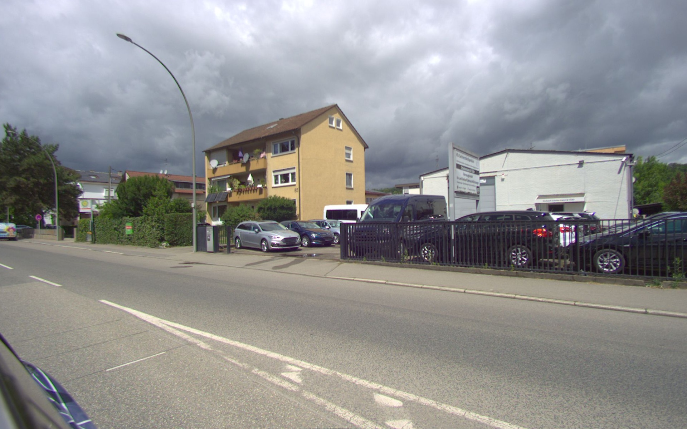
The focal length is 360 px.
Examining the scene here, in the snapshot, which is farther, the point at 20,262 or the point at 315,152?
the point at 315,152

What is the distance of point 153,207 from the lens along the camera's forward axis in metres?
21.7

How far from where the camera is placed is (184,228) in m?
22.5

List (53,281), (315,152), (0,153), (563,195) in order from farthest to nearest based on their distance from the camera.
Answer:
(0,153)
(315,152)
(563,195)
(53,281)

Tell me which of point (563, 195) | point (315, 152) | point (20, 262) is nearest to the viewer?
point (20, 262)

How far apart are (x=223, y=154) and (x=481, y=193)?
31.0m

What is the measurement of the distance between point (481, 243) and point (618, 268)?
10.1ft

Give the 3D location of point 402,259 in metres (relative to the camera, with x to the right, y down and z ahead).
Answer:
(2.03, 1.41, 11.30)

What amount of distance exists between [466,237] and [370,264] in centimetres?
319

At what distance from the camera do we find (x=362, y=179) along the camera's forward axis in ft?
124

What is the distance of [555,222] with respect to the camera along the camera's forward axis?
878cm

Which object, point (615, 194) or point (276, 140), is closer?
point (615, 194)

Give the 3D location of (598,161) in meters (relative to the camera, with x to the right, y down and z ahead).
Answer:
(18.08, -3.49, 24.84)

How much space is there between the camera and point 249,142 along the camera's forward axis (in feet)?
113

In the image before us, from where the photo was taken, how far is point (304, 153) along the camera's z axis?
3081 centimetres

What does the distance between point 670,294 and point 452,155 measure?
19.3 feet

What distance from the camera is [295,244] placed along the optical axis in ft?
56.9

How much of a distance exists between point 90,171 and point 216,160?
5632cm

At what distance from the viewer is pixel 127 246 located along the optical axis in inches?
946

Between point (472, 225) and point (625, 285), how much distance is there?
3602mm

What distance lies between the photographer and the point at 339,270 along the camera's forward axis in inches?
432

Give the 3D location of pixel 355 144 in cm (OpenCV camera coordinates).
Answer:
(181, -693, 3702)

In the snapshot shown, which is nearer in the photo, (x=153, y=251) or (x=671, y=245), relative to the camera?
(x=671, y=245)
